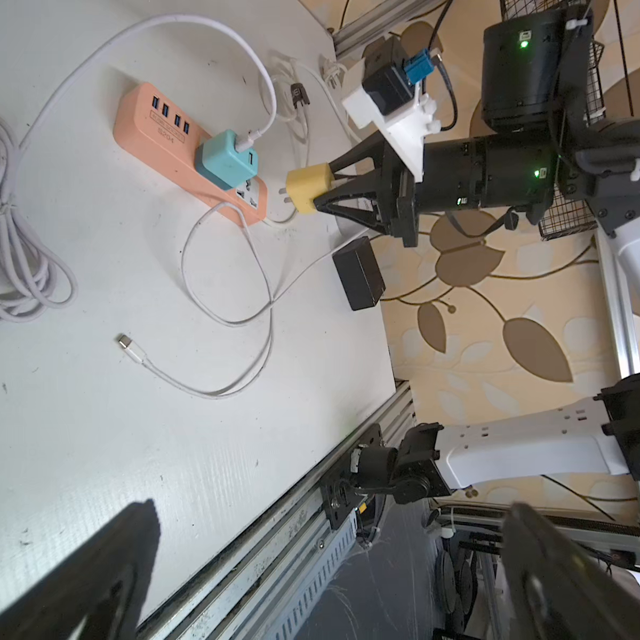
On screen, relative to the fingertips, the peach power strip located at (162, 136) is higher.
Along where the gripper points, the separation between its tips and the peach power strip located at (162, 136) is 279mm.
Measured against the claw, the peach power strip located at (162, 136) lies left.
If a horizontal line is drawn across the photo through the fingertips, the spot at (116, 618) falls below it.
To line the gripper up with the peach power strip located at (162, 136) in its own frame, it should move 144mm left and 80mm up.
